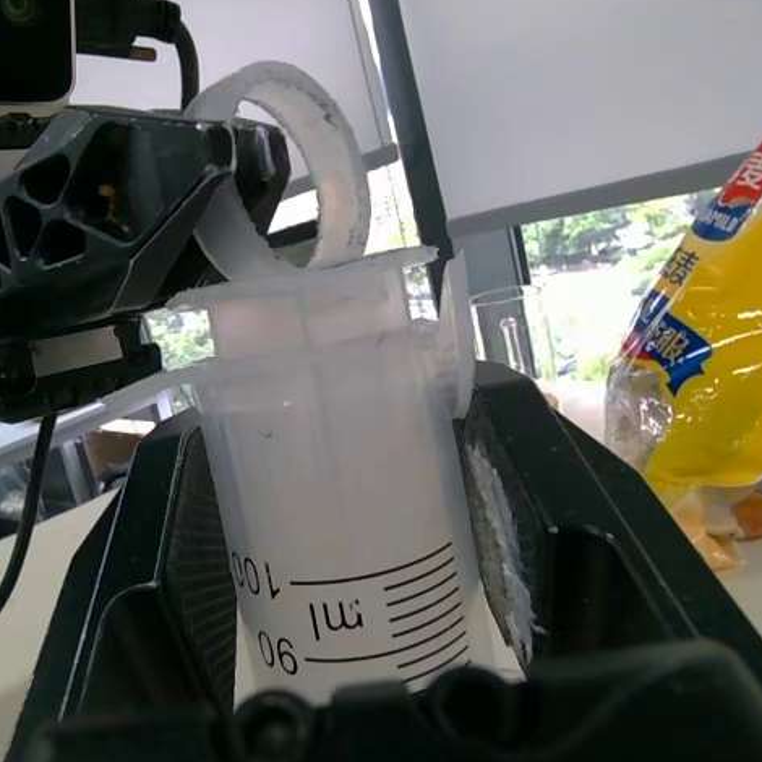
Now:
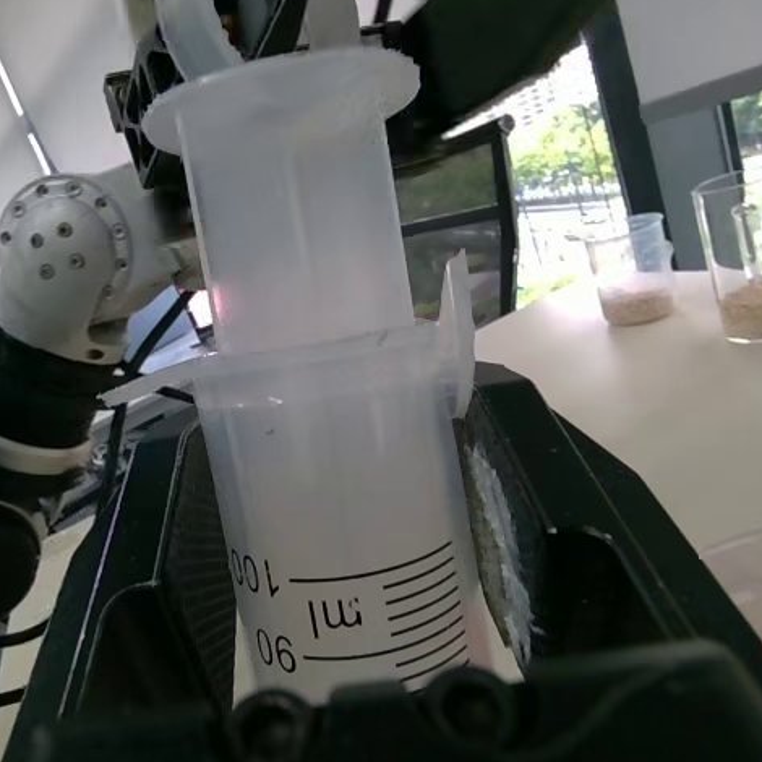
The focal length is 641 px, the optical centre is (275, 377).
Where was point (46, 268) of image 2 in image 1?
out of view
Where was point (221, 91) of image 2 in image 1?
moved
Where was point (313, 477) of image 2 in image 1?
moved
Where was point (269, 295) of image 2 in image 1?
moved
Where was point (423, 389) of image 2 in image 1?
moved
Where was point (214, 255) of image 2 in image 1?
moved
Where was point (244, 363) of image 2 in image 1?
moved
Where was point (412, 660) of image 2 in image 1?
moved
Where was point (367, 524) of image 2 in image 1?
moved
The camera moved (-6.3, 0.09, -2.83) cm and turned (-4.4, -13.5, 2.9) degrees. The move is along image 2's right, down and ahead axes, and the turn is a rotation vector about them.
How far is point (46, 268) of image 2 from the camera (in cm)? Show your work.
Same point in image 1: out of view, so can't triangulate
Depth by eye ≈ 23.3 cm
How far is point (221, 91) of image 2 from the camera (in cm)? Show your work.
Same point in image 1: it moved, so can't triangulate
Depth by eye ≈ 7.7 cm
